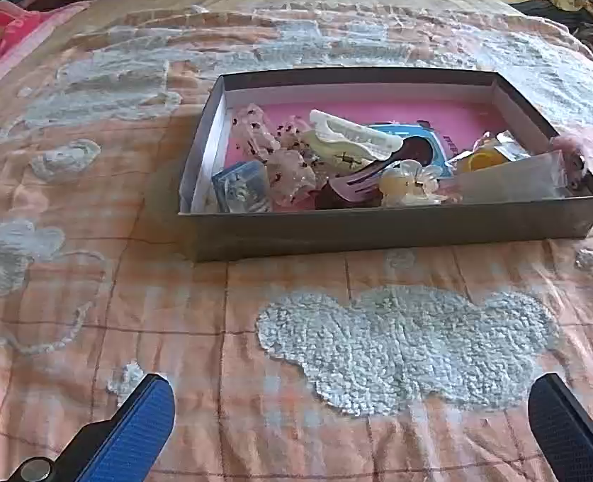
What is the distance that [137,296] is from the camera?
0.262 m

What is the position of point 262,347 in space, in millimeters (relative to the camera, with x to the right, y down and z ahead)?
(-19, 59, 237)

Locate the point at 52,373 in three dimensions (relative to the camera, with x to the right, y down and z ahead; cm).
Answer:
(-15.0, 7.7, 22.6)

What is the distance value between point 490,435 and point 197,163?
0.267 meters

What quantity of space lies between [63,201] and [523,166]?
362 millimetres

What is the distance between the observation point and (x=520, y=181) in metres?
0.263

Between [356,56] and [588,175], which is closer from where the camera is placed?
[588,175]

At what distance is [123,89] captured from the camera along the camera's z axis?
494mm

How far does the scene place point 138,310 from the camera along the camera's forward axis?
25.5 centimetres

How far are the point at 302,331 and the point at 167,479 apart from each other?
112 millimetres

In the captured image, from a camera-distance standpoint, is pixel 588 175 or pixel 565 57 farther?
pixel 565 57

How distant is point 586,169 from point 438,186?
12.6 centimetres

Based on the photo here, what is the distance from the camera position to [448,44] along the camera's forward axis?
59.5 centimetres

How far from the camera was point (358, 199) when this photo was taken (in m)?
0.288

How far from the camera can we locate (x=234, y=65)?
518mm

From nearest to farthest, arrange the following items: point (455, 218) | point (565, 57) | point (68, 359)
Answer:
point (68, 359), point (455, 218), point (565, 57)

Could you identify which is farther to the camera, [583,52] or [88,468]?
[583,52]

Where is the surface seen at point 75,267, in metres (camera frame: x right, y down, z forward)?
(-0.157, 0.017, 0.281)

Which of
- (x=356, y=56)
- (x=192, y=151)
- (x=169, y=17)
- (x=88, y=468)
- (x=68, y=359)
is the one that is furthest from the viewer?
(x=169, y=17)

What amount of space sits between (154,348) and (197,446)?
0.064 m

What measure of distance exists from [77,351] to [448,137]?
34.9 cm

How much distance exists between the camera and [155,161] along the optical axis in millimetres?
371

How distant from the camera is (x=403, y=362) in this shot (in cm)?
23.0
